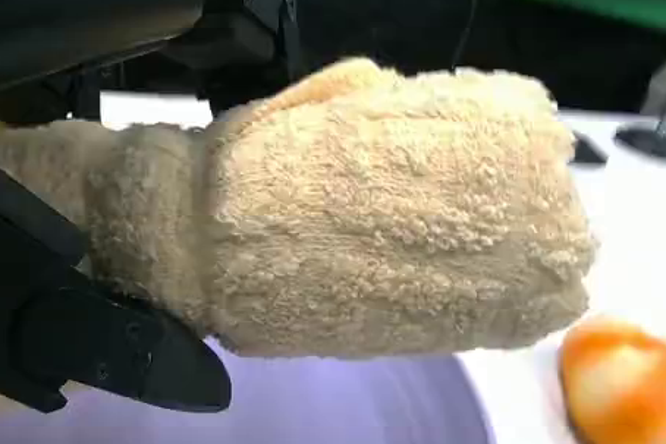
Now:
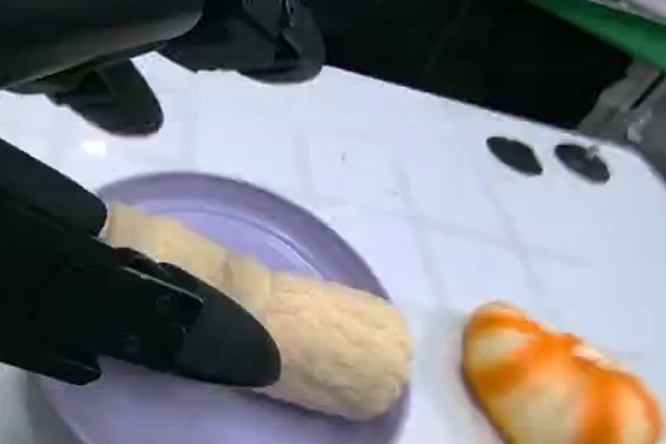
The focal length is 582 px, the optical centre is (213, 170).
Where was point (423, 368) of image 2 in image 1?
[510, 425]
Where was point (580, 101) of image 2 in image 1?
[629, 90]
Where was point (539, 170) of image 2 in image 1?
[601, 161]
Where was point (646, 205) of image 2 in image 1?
out of view
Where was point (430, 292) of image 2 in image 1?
hidden
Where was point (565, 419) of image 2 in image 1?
out of view
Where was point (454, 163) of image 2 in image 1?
hidden
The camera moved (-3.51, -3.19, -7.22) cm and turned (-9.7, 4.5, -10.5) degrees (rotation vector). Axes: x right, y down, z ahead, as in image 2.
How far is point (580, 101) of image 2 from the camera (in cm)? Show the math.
Same point in image 1: (629, 90)
Lens distortion: too large to triangulate
Depth by eye ~ 83.5 cm
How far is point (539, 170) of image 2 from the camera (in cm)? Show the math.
Same point in image 1: (601, 161)
Lens distortion: too large to triangulate
Depth by eye ~ 53.7 cm
